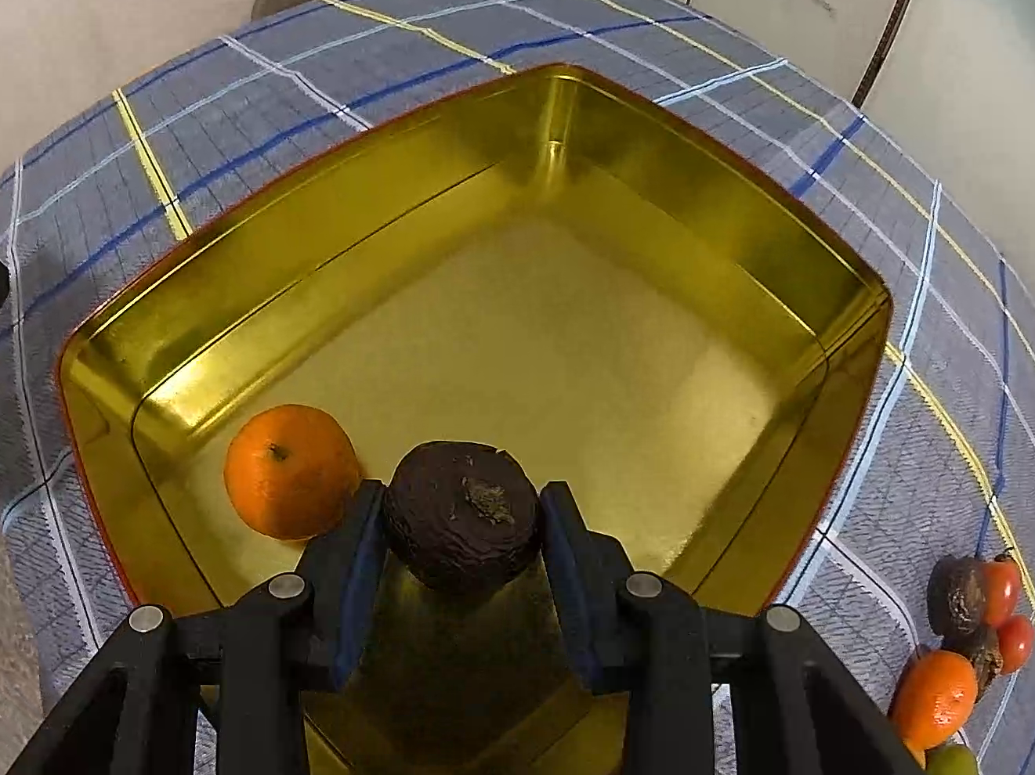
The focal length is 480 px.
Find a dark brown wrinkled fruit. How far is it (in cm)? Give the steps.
Location: (458, 505)
Edge pixels: (385, 518), (538, 518)
Apparent span = 538 - 385 = 153 px
Physical span ~ 3.5 cm
Distance from the camera = focal length * physical span / apparent span = 480 * 3.5 / 153 = 11.0 cm
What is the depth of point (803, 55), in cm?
53.9
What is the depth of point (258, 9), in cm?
105.5
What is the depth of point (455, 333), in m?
0.17
